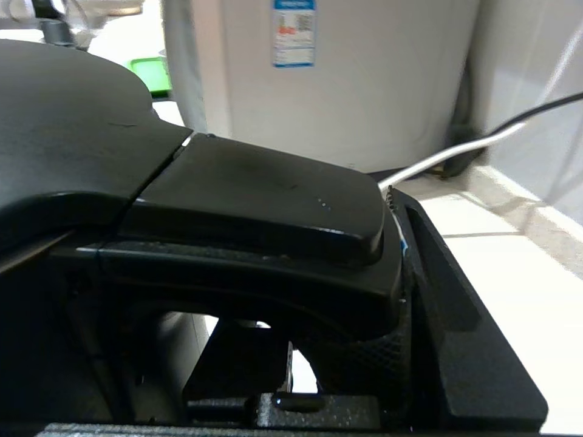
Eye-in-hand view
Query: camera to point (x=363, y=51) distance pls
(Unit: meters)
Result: Point (x=363, y=51) sits about 0.454 meters away.
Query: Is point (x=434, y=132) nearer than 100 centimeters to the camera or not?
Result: Yes.
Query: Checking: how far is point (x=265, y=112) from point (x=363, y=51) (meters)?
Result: Just about 0.136 meters.
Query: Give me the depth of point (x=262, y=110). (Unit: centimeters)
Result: Approximately 45.6 centimeters.
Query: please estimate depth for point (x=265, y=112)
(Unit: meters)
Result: The depth is 0.458 meters.
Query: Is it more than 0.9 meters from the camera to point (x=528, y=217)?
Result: No.
